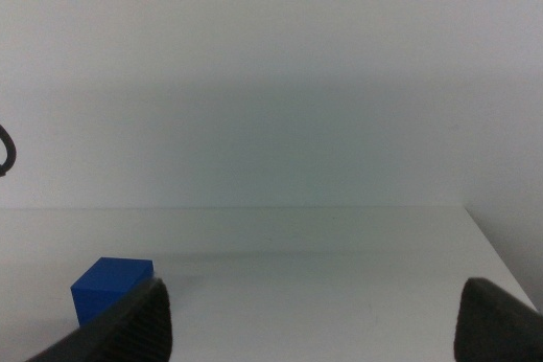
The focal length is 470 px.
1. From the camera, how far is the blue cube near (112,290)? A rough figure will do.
39 cm
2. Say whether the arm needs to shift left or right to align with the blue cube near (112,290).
left
